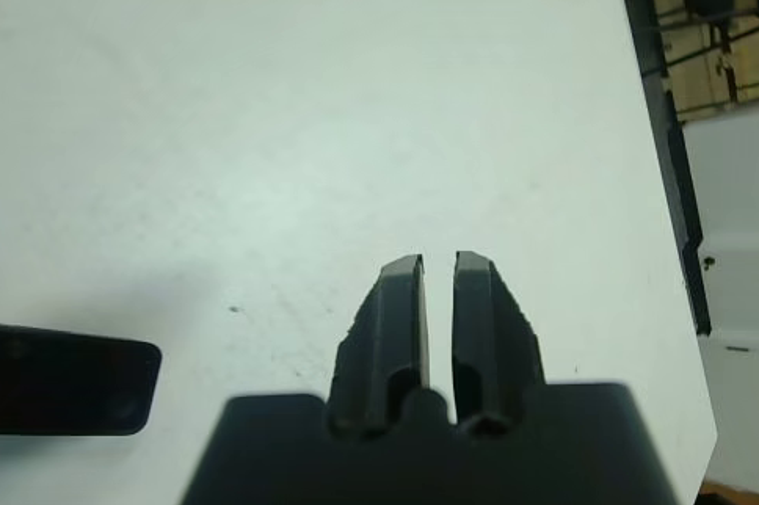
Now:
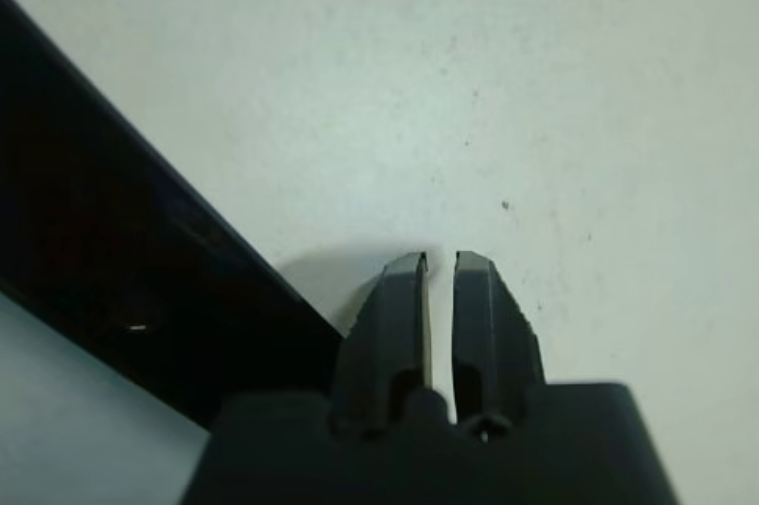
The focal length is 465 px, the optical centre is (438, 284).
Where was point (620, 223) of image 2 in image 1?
[353, 294]
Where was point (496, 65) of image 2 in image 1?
[191, 222]
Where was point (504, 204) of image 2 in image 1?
[234, 310]
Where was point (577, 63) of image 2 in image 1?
[267, 200]
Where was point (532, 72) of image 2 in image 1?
[227, 217]
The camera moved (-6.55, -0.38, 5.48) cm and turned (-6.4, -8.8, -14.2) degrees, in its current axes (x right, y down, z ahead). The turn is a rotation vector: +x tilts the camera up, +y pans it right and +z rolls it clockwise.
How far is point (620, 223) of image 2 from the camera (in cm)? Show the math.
In image 1: (353, 294)
Lens distortion: small
With the camera's turn undone = (353, 294) rotated by (6.4, 8.8, 14.2) degrees = (431, 230)
Disparity in x = 431 - 620 = -189 px
Pixels from centre = 431 - 438 = -7 px
Depth = (focal length * move right - pixels from centre * move ahead) / disparity = (465 * (-6.55) - (-7) * 5.48) / (-189) = (-3045.75 - (-38.36)) / (-189) = -3007.39 / (-189) = 15.9 cm
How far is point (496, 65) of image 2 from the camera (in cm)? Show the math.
In image 1: (191, 222)
Lens distortion: small
With the camera's turn undone = (191, 222) rotated by (6.4, 8.8, 14.2) degrees = (298, 126)
Disparity in x = 298 - 496 = -198 px
Pixels from centre = 298 - 438 = -140 px
Depth = (focal length * move right - pixels from centre * move ahead) / disparity = (465 * (-6.55) - (-140) * 5.48) / (-198) = (-3045.75 - (-767.2)) / (-198) = -2278.55 / (-198) = 11.5 cm
